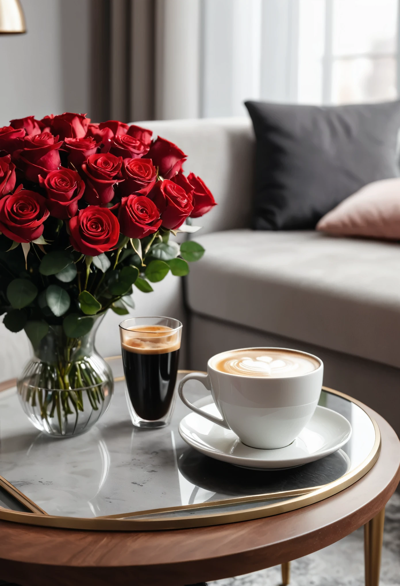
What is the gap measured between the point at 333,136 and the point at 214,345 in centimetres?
84

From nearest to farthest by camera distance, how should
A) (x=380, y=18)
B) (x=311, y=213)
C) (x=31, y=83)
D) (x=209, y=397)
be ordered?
(x=209, y=397)
(x=311, y=213)
(x=380, y=18)
(x=31, y=83)

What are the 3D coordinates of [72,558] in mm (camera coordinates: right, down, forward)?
(-108, 226, 518)

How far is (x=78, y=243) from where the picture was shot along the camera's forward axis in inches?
25.7

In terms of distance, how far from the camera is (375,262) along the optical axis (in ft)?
5.08

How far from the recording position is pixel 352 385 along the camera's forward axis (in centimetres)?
142

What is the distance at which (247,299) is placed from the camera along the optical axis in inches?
64.0

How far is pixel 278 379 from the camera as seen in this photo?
636 millimetres

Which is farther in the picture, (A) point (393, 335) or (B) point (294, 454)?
(A) point (393, 335)

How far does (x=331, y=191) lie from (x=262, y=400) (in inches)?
58.8

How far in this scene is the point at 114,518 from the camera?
1.84 ft

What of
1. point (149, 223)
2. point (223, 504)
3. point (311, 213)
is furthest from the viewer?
point (311, 213)

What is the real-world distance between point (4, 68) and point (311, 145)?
6.35 feet

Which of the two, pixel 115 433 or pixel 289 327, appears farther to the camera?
pixel 289 327

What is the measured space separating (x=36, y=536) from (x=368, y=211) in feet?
4.90

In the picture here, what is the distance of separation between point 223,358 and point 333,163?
1.45 meters

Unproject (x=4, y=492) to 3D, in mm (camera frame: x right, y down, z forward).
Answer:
(-203, 207, 632)

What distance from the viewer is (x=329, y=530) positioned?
1.88ft

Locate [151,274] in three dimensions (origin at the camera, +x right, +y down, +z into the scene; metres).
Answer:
(-0.06, -0.02, 0.79)

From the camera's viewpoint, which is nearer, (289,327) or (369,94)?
(289,327)

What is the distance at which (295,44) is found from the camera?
2863 mm

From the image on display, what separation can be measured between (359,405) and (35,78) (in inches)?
117

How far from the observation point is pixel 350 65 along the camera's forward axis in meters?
2.85
